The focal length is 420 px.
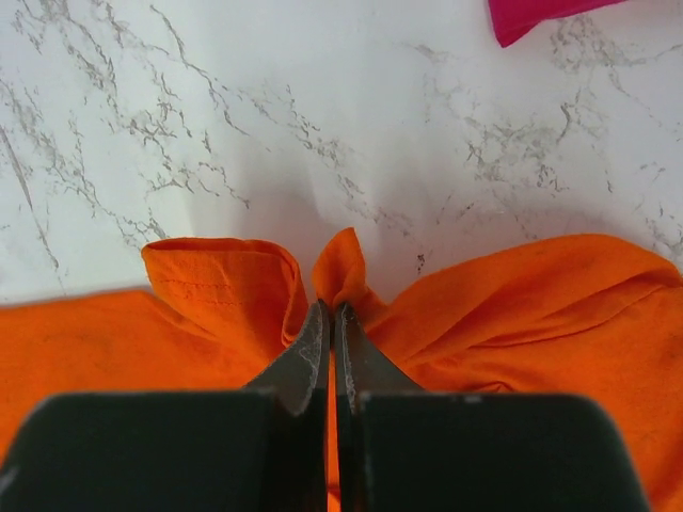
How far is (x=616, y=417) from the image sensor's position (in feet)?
0.583

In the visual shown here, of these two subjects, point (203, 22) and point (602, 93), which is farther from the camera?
point (203, 22)

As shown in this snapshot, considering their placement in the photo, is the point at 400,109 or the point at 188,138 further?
the point at 188,138

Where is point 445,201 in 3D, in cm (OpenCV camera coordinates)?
(4.5, -2.4, 17.7)

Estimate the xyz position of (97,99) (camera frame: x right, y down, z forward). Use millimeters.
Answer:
(-119, -77, 203)

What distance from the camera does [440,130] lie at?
0.559 ft

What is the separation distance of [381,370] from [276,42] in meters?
0.149

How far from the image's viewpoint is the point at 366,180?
183mm

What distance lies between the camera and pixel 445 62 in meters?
0.163

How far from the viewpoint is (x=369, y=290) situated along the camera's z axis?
0.521 feet

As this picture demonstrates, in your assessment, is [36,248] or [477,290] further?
[36,248]

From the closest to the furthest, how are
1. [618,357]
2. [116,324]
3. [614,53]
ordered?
[614,53]
[618,357]
[116,324]

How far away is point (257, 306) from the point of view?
0.172 metres

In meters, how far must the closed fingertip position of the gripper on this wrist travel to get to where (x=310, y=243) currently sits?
0.056

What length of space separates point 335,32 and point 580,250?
0.429 feet

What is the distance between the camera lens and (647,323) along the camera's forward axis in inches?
6.44

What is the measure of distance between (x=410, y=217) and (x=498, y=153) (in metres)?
0.044

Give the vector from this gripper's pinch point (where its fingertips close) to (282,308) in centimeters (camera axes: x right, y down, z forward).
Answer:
(-2.3, 0.1, 2.9)

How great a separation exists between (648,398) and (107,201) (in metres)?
0.270

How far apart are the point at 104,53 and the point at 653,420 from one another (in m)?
0.297

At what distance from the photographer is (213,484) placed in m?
0.030

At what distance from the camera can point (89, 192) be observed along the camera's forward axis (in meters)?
0.218

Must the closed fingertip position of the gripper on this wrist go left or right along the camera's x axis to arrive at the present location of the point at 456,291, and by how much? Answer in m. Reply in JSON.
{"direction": "right", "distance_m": 0.049}

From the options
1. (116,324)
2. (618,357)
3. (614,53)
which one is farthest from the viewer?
(116,324)

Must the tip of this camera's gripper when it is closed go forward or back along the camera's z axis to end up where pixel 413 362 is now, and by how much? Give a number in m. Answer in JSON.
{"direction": "forward", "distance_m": 0.031}

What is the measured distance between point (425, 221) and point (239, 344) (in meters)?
0.096

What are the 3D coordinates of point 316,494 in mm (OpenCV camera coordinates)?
(-4, 40, 69)
